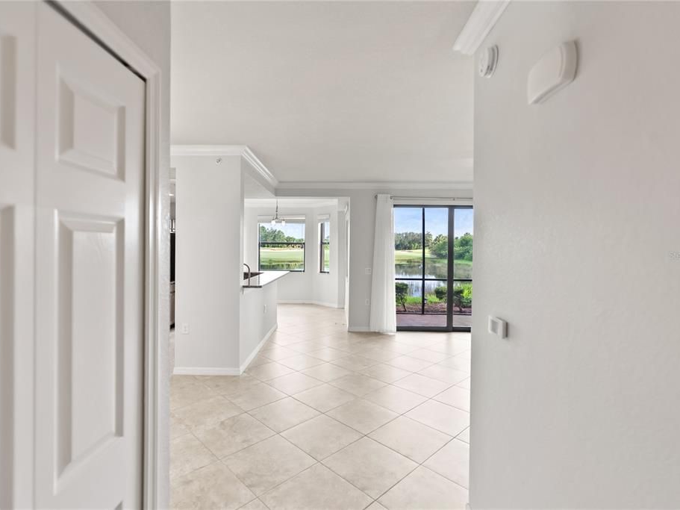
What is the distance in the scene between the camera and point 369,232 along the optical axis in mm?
5995

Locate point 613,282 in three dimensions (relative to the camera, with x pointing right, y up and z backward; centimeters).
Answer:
(68, -7, -91)

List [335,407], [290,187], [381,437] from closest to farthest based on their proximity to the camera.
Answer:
[381,437] → [335,407] → [290,187]

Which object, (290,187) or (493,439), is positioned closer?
(493,439)

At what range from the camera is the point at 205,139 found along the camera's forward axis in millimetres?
3477

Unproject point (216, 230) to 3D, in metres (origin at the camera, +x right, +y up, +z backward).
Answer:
(-1.36, 0.27, -3.83)

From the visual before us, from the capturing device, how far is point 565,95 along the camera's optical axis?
1104 millimetres

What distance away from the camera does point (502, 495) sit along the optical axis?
147 centimetres

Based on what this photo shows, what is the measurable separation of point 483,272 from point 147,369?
1.46 metres

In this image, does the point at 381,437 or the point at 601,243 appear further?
the point at 381,437

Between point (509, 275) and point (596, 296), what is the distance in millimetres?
498

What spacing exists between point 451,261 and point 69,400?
19.5 ft

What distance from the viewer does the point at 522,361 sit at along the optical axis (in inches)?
52.9

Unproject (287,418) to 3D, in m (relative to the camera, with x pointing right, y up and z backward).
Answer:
(-0.45, -1.37, -2.97)

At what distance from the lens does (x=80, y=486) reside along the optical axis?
0.84 m

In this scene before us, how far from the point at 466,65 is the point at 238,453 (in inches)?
113

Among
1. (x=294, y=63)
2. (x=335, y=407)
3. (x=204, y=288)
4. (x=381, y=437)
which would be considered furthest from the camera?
(x=204, y=288)

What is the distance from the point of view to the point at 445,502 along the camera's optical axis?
205 cm

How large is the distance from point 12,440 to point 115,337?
1.10 feet

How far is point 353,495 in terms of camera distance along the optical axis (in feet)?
6.79

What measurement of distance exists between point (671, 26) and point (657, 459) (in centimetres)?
91

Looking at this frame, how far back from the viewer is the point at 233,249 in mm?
3828

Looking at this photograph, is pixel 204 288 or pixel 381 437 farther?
pixel 204 288
